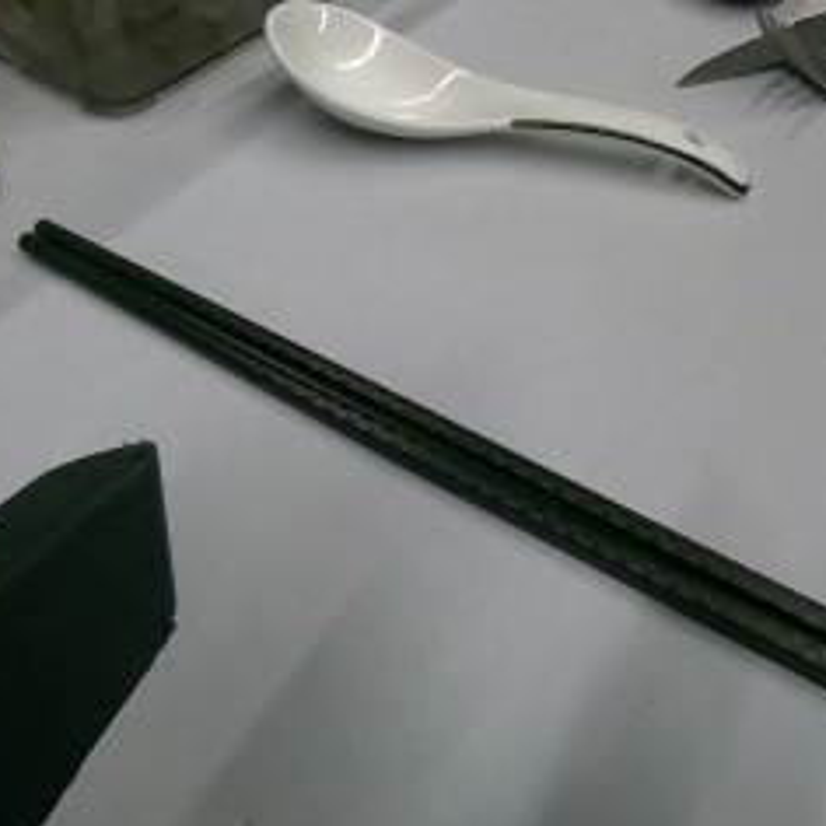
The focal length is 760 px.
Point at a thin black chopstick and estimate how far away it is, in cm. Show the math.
Pixel: (733, 600)
Edges: (554, 542), (583, 486)
Size in the image = √((583 - 554)² + (542 - 486)²) = 63 px
True size ≈ 1.2 cm
Distance from the camera = focal length · true size / size in the image = 760 · 1.2 / 63 = 14.5 cm
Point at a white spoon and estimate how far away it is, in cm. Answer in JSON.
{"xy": [393, 89], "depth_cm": 20.0}
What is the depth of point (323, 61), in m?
0.20
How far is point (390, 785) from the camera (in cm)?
11.5
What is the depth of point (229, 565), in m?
0.13
